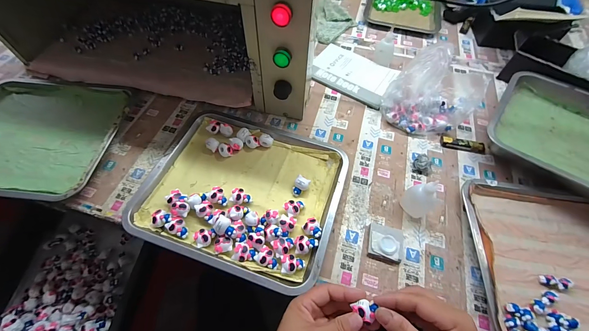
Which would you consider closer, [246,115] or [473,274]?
[473,274]

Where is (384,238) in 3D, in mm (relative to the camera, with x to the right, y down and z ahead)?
(138, 111, 387)

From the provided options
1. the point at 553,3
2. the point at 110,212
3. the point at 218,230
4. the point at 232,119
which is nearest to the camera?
the point at 218,230

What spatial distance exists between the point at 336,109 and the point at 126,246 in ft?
1.905

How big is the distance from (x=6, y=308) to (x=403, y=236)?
0.801m

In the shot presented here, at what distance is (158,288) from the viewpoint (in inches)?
25.97

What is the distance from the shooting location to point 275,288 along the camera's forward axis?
0.337 m

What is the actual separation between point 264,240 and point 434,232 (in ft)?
0.899

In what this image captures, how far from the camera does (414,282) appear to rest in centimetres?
36.9

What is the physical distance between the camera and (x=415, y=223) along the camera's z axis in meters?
0.417

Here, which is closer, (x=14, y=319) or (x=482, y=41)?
(x=14, y=319)

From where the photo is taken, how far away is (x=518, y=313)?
339 millimetres

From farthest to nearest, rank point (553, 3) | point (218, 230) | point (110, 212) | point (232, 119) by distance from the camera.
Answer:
1. point (553, 3)
2. point (232, 119)
3. point (110, 212)
4. point (218, 230)

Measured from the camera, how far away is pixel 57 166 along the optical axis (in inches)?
17.09

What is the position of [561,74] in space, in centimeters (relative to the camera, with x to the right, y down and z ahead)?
(53.9, -18.5, 51.4)

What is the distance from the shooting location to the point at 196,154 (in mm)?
461

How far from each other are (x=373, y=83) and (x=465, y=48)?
0.998ft

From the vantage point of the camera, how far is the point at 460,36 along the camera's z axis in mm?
691

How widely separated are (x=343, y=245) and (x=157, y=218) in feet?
0.923

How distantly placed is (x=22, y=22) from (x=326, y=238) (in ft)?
2.539

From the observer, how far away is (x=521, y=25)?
22.48 inches

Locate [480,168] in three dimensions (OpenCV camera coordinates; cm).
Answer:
(34.9, 0.5, 47.7)

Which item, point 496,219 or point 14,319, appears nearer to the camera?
point 496,219
